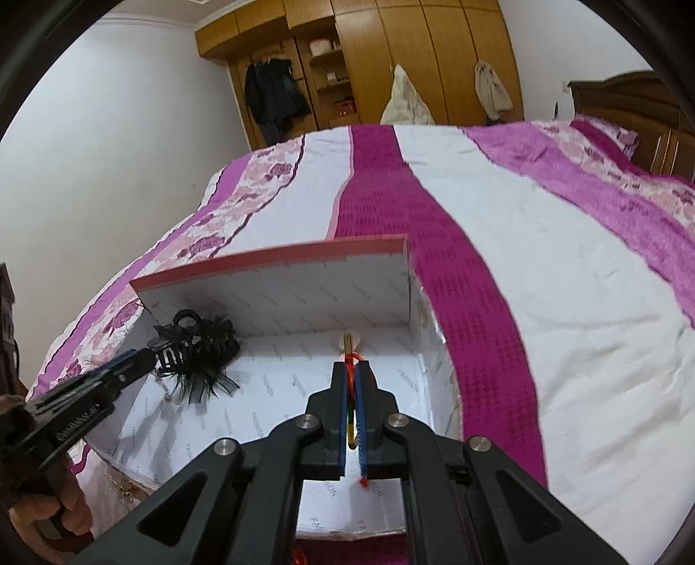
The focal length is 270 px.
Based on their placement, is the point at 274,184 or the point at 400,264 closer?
the point at 400,264

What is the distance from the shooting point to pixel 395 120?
5.997ft

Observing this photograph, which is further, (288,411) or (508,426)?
(288,411)

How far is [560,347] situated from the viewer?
149 millimetres

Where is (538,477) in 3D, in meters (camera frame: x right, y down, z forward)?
(0.106, 0.098, 0.094)

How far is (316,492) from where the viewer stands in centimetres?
12.3

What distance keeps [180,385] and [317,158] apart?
35.85 inches

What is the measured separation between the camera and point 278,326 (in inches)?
9.07

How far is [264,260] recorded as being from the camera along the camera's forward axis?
183 mm

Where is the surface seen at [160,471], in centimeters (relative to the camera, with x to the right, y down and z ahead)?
(-14.3, 12.9, 13.3)

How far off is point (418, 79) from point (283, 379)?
253.7cm

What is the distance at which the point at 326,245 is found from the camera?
0.170 metres

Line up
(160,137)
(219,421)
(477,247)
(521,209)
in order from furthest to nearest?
1. (160,137)
2. (521,209)
3. (477,247)
4. (219,421)

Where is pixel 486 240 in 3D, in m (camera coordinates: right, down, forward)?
(0.169, -0.075, 0.288)

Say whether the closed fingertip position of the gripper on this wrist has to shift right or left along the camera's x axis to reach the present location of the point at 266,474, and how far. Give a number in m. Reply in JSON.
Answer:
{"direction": "left", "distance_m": 0.021}

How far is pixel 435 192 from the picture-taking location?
0.462 metres

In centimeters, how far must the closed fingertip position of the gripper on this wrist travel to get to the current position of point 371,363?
6.5

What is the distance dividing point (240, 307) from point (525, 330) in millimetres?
235

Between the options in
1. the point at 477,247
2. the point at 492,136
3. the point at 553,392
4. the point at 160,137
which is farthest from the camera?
the point at 160,137

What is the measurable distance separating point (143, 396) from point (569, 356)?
37.2cm

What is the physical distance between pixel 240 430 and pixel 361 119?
2510 mm

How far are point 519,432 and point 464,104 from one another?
2601 mm

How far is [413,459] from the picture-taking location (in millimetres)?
60

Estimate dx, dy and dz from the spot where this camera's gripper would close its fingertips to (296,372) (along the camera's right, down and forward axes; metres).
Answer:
(-0.040, 0.018, 0.068)

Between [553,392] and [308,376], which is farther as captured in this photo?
[308,376]

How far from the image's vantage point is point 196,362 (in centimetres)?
19.4

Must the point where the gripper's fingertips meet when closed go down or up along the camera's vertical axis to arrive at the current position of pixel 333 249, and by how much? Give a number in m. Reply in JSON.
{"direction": "up", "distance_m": 0.070}
